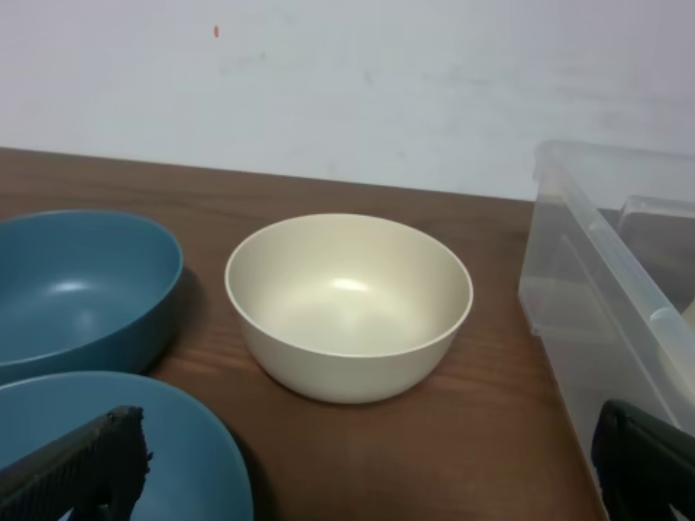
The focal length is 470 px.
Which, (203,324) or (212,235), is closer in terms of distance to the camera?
(203,324)

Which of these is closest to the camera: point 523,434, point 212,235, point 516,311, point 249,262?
point 523,434

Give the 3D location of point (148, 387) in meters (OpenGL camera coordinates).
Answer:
(-0.092, -0.059, -0.220)

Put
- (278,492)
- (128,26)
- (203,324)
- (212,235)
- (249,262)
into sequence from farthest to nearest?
(128,26) > (212,235) > (203,324) > (249,262) > (278,492)

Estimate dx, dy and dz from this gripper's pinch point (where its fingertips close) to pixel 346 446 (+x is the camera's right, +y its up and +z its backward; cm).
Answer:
(-0.2, -7.5, -18.0)

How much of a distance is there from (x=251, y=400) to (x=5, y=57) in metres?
0.548

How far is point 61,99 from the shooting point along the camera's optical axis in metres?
0.589

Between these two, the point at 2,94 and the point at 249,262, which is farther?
the point at 2,94

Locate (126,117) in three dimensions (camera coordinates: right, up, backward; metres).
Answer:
(-0.276, 0.178, -0.594)

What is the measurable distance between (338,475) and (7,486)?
8.53 inches

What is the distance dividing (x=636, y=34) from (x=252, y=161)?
463mm

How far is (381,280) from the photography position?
0.385 metres

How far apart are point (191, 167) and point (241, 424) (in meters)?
0.426

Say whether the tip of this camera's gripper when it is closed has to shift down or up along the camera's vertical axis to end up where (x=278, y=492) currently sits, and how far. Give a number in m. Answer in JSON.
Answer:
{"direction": "down", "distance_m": 0.089}

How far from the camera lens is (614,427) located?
8.1 centimetres

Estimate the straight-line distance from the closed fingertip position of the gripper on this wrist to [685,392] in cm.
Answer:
13.5

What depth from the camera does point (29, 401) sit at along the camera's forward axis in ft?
0.737

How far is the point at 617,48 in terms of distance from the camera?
50.1 cm

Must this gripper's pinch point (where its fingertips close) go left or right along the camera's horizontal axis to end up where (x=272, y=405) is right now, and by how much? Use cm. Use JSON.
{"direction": "left", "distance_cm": 4.9}

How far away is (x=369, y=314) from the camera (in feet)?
1.219

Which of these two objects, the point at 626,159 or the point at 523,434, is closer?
the point at 523,434

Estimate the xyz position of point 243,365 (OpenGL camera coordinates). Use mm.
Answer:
(-71, -72, -324)

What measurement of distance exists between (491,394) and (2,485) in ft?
0.980

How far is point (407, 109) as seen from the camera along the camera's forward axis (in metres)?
0.558

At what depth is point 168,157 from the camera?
0.618 m

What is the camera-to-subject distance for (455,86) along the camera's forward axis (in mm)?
538

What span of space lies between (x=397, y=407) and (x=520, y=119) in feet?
1.317
